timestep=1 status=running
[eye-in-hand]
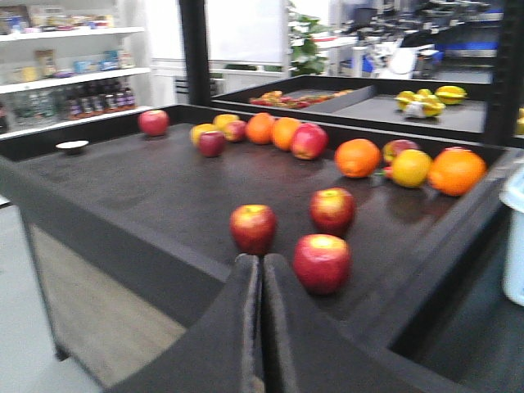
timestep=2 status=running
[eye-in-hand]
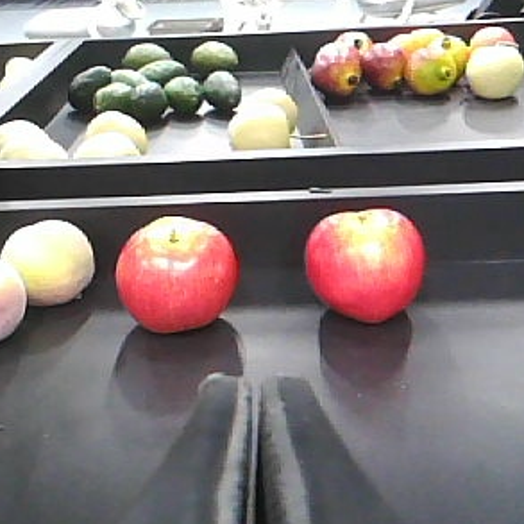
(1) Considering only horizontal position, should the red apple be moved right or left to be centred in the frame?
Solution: left
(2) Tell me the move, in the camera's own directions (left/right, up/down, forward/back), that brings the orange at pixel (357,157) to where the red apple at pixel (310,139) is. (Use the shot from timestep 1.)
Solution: 87 mm to the left, 58 mm up, 143 mm forward
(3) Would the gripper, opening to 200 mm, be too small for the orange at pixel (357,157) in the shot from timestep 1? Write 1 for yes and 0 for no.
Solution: 0
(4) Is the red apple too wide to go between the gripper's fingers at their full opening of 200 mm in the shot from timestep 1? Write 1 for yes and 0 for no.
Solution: 0
